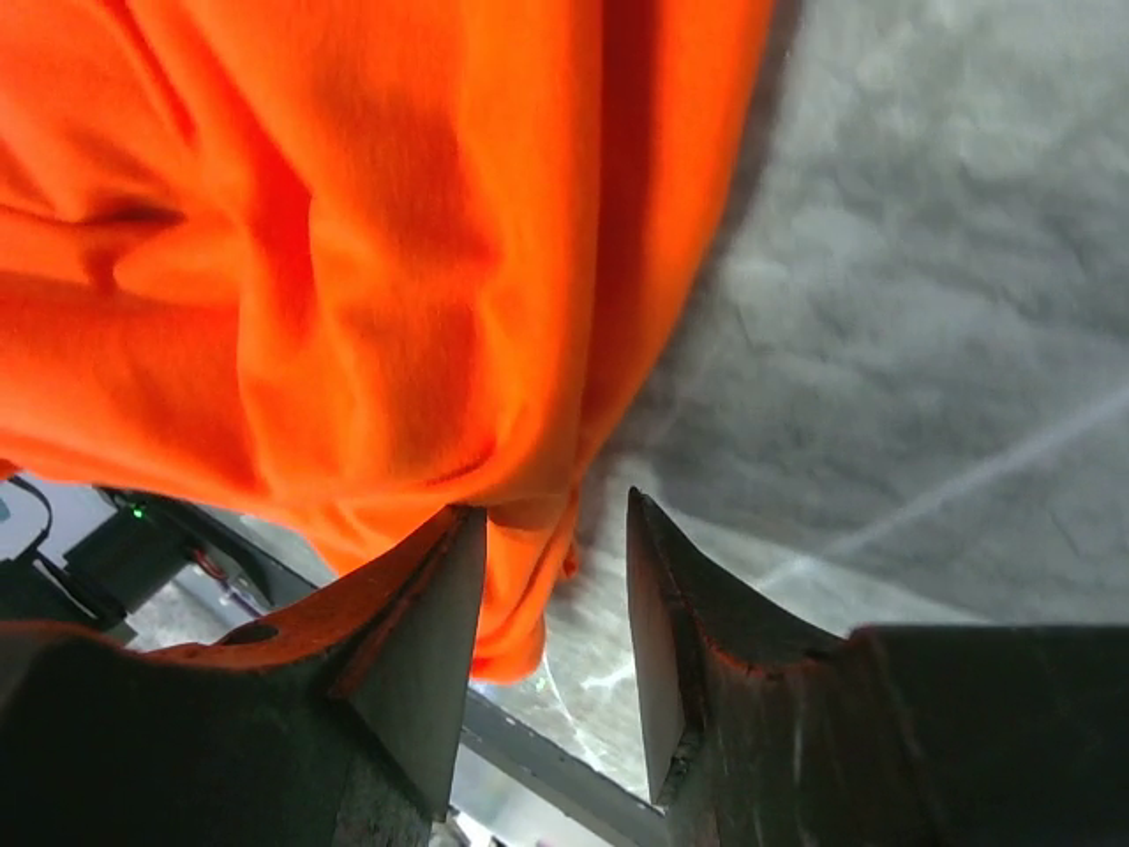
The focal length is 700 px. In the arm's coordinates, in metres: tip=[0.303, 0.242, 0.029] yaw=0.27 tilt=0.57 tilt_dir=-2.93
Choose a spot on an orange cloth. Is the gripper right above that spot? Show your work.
Orange cloth: at (350, 260)
Going straight down, the gripper lands at: (553, 506)
Offset right in the image ≈ -0.029 m
Offset up in the image ≈ 0.060 m
Image right, in the arm's axes = (cos(yaw), sin(yaw)) = (cos(0.27), sin(0.27)) = (0.964, 0.267)
Image up, in the arm's axes = (-sin(yaw), cos(yaw)) = (-0.267, 0.964)
Move = offset right × image right + offset up × image up = -0.029 × (0.964, 0.267) + 0.060 × (-0.267, 0.964) = (-0.044, 0.050) m
New position = tip + move = (0.303, 0.242) + (-0.044, 0.050) = (0.259, 0.292) m
Distance to move = √((-0.044)² + 0.050²) = 0.067 m
Lined up (within 0.02 m)? 0.067 ≥ 0.02, so no
